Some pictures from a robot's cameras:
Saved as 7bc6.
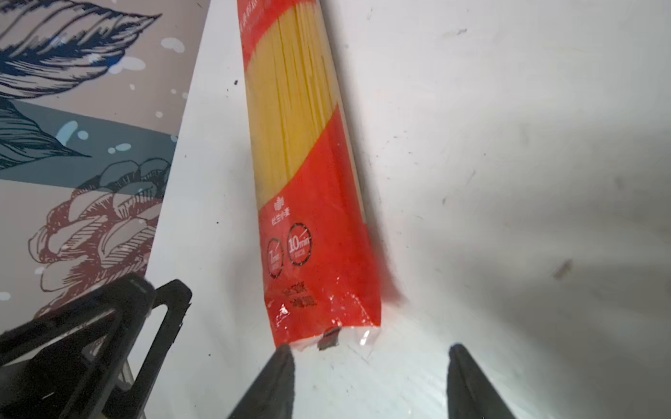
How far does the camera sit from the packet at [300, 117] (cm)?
Close to 18.7 cm.
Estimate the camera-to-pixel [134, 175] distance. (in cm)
It's about 46.9 cm away.
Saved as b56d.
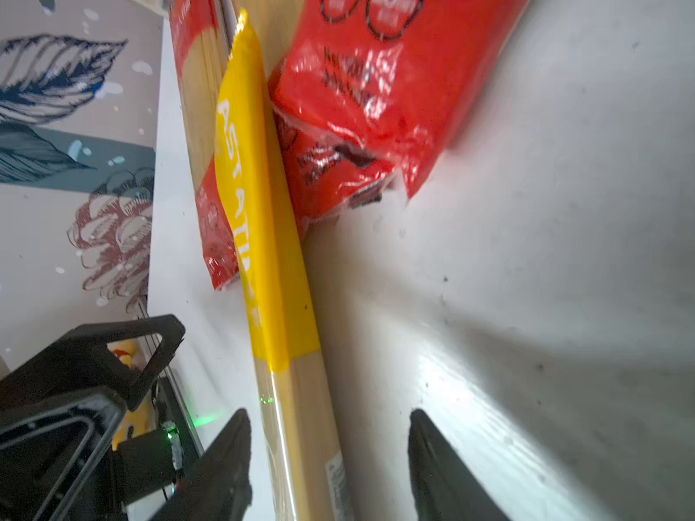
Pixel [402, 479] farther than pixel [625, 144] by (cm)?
Around 5.4 cm, I think.
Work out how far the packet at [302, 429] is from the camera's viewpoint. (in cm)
About 13.1 cm from the camera.
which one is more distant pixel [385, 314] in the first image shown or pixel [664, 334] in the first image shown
Pixel [385, 314] in the first image shown is the more distant one.
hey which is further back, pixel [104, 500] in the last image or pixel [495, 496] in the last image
I think pixel [104, 500] in the last image.
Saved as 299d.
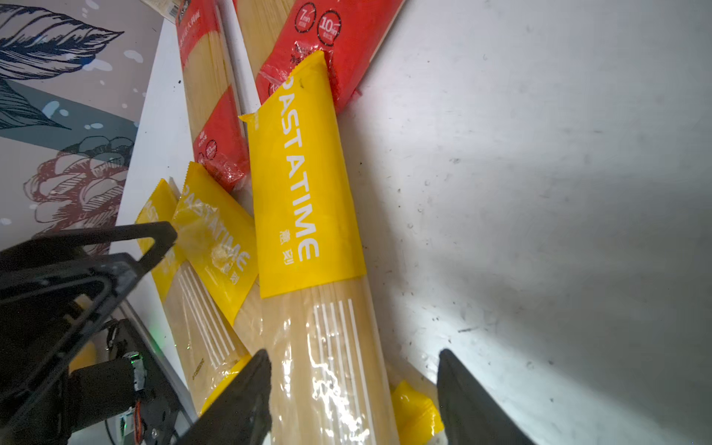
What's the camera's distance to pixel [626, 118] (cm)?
The camera is 12.0 cm from pixel [626, 118].
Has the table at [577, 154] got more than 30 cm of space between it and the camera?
No
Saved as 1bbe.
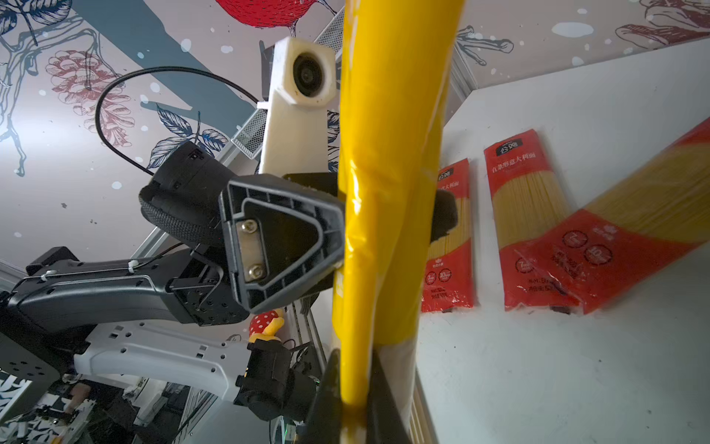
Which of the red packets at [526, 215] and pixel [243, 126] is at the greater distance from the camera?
The more distant is pixel [243, 126].
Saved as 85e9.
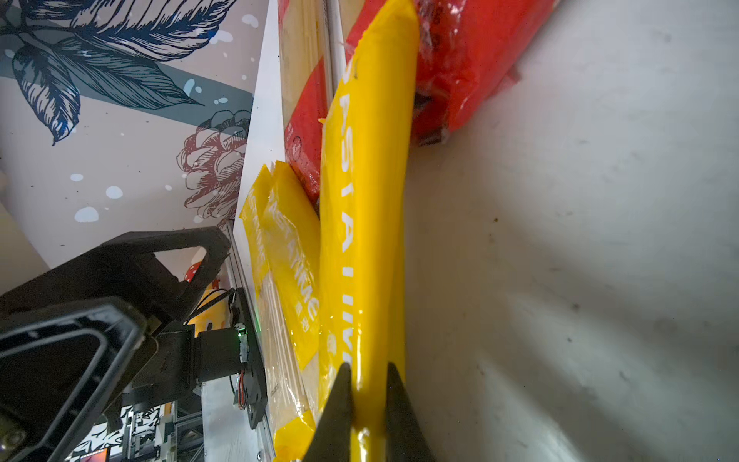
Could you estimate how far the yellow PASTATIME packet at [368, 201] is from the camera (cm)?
The depth is 8.0 cm.
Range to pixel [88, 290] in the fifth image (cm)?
I'd say 14.9 cm.
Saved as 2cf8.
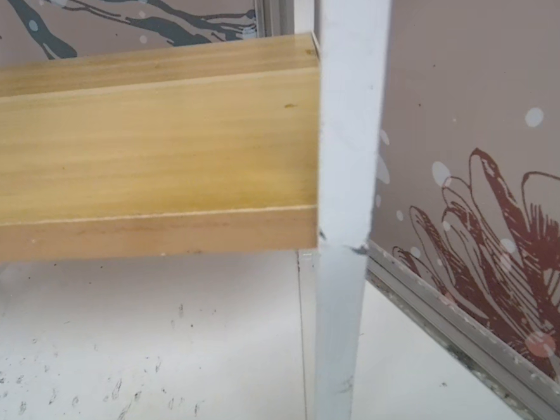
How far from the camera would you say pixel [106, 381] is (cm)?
Around 25.9 cm.
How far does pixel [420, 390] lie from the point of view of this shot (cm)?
24.4 cm from the camera.
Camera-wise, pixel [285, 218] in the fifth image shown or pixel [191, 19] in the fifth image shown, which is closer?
The closer one is pixel [285, 218] in the fifth image shown.
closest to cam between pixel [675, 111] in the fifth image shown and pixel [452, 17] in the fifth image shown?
Pixel [675, 111] in the fifth image shown.
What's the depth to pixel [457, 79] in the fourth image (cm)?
Depth: 71.3 cm.
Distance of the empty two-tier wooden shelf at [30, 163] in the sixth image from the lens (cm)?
13.8 cm from the camera.
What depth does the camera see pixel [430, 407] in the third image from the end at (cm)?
About 30.7 cm.
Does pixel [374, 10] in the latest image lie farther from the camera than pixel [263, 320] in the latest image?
No
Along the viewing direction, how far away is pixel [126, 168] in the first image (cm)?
46.1 cm, roughly.
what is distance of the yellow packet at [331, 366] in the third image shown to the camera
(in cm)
Somewhere near 13.9 cm.
